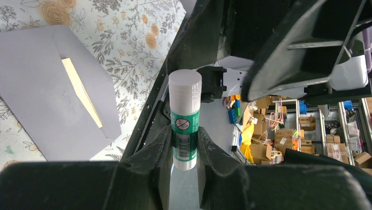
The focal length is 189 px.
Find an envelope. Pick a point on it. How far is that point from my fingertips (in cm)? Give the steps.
Where the fingertips would meet: at (183, 130), depth ≈ 14.9 cm
Envelope: at (39, 105), depth ≈ 27.5 cm
Forward = object depth - fingertip depth = 27.5 - 14.9 = 12.6 cm
Right of the fingertips ≈ -21.5 cm
Down from the fingertips ≈ -2.1 cm
Distance = sqrt(forward^2 + right^2 + down^2) = sqrt(12.6^2 + (-21.5)^2 + (-2.1)^2) = 25.0 cm
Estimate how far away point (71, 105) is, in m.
0.312
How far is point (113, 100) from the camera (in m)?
0.382
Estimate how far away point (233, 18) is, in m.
0.153
